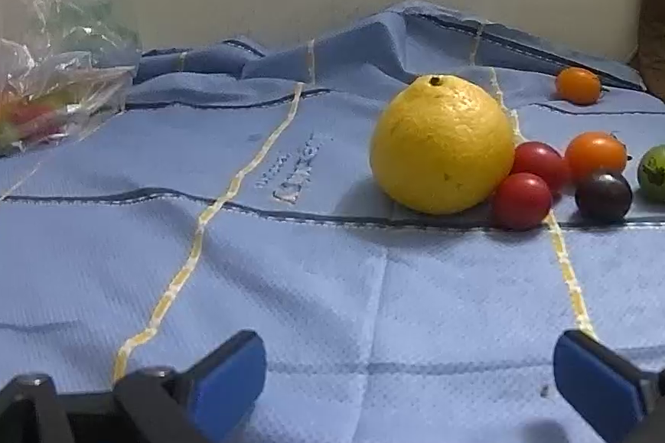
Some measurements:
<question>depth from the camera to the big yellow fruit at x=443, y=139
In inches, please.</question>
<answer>approximately 9 inches</answer>
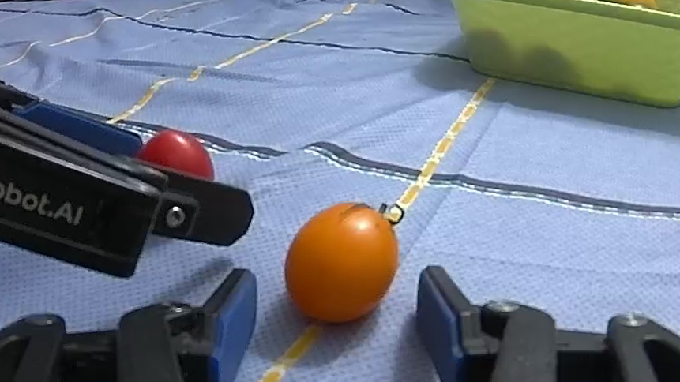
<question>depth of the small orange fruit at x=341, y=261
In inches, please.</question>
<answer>approximately 6 inches</answer>
